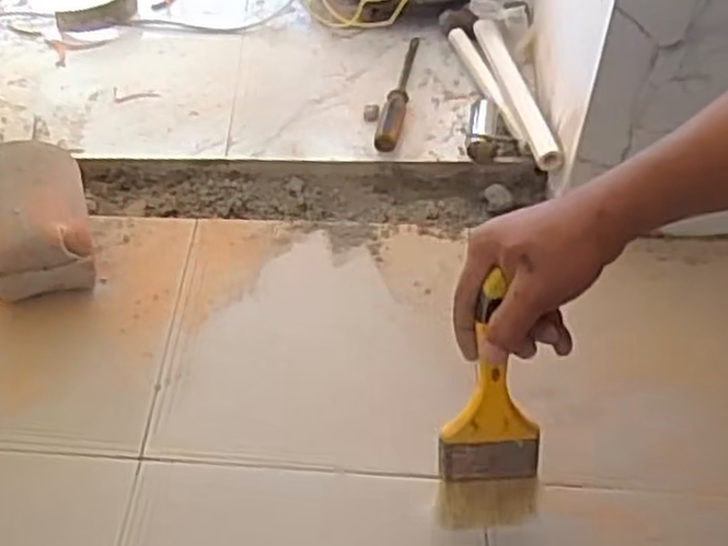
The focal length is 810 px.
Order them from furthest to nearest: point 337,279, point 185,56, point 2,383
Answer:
1. point 185,56
2. point 337,279
3. point 2,383

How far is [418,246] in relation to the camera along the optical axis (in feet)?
2.826

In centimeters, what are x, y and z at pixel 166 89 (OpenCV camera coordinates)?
(-24.4, -22.8, 98.9)

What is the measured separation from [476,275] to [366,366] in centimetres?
24.3

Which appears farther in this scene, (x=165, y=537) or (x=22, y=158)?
(x=22, y=158)

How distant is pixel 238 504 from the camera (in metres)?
0.674

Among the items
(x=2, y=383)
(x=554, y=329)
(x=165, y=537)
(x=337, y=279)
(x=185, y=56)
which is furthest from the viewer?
(x=185, y=56)

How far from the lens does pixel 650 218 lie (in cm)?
51.0

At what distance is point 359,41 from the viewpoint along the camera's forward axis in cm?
104.4

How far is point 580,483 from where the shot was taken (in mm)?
692

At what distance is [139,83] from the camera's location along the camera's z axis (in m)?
0.996

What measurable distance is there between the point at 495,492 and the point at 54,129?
0.651 m

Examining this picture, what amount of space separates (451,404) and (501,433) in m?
0.149

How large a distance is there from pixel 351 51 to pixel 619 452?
0.591 metres

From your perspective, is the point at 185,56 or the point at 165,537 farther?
the point at 185,56

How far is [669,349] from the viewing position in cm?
78.4

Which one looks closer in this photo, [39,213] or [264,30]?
[39,213]

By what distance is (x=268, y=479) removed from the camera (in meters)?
0.690

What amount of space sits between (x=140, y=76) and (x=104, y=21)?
109 millimetres

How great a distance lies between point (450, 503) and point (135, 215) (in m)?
0.496

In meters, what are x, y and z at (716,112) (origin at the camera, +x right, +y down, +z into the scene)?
(0.195, -0.090, 0.473)

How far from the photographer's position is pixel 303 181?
90.9 centimetres

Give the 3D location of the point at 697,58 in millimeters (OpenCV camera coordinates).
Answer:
(282, -182, 721)
